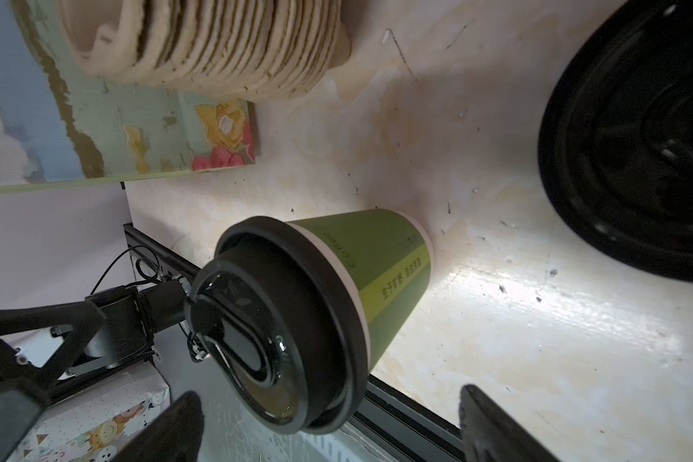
- end effector lateral offset to the loose black lid @ column 646, row 144: right by 115 mm
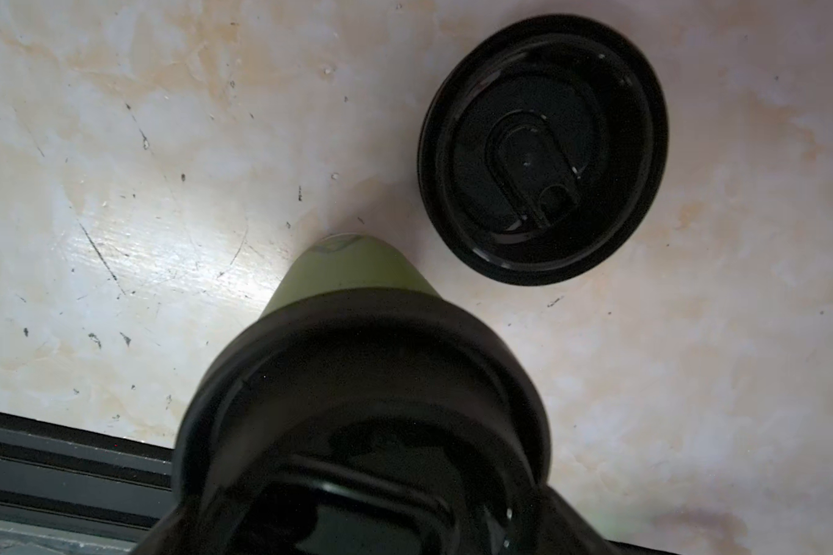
- end effector lateral offset to the loose black lid @ column 541, row 149: right by 69 mm
